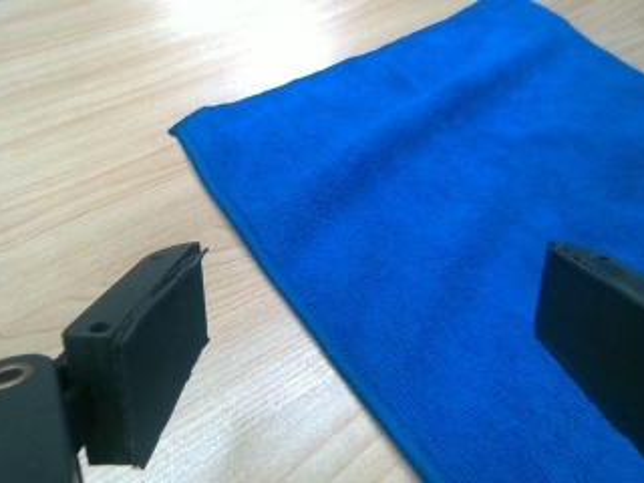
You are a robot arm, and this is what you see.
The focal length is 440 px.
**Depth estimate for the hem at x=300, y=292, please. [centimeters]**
18.4 centimeters

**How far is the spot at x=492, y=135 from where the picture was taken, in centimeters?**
25.0 centimeters

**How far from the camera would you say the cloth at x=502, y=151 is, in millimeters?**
243 millimeters

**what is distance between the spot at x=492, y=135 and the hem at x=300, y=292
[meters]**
0.150 meters

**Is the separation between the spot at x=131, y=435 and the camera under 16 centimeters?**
yes

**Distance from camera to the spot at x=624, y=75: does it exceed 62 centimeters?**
no

